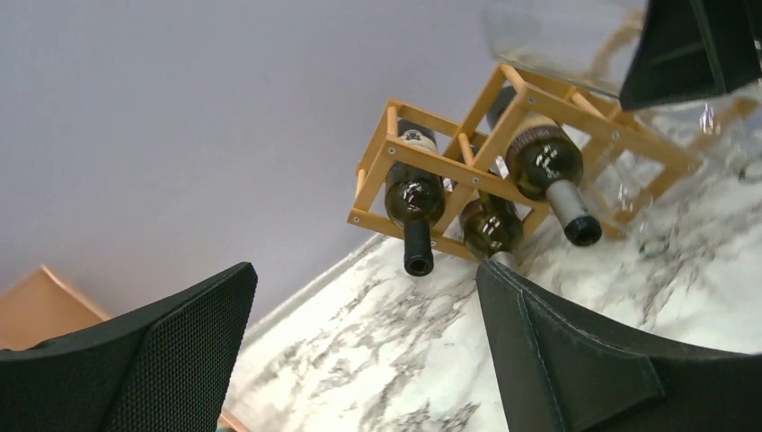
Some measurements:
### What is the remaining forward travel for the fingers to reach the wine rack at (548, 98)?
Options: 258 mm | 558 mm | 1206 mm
258 mm

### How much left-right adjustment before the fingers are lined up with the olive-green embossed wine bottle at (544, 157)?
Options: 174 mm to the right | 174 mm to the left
174 mm to the right

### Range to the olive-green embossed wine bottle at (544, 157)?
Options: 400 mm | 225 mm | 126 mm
400 mm

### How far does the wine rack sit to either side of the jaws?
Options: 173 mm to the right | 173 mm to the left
173 mm to the right

